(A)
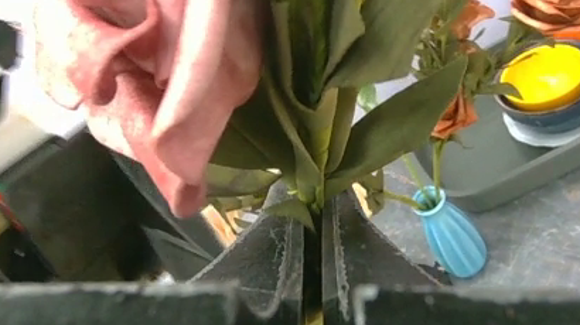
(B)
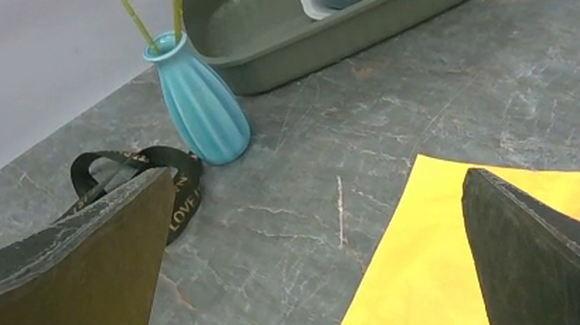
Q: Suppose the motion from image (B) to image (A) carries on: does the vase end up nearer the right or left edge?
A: right
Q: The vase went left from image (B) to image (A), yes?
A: no
